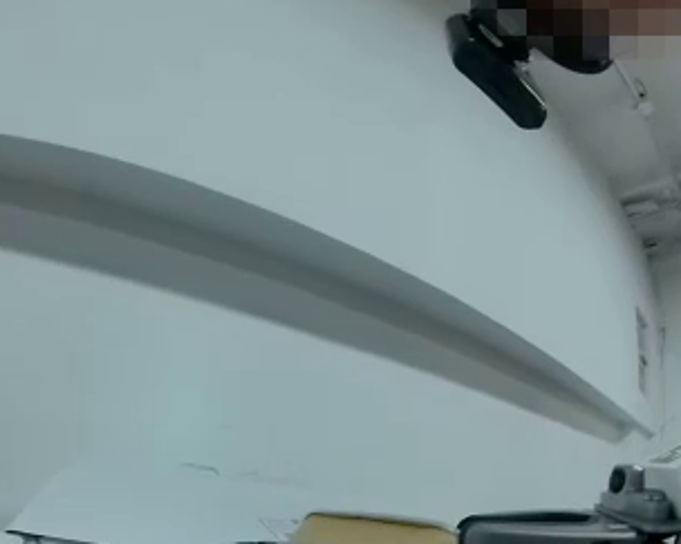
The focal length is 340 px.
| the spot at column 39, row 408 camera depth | 0.409 metres |
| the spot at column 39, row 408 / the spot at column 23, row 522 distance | 0.389 metres |
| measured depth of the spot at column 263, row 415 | 0.641 metres |
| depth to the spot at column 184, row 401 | 0.563 metres |
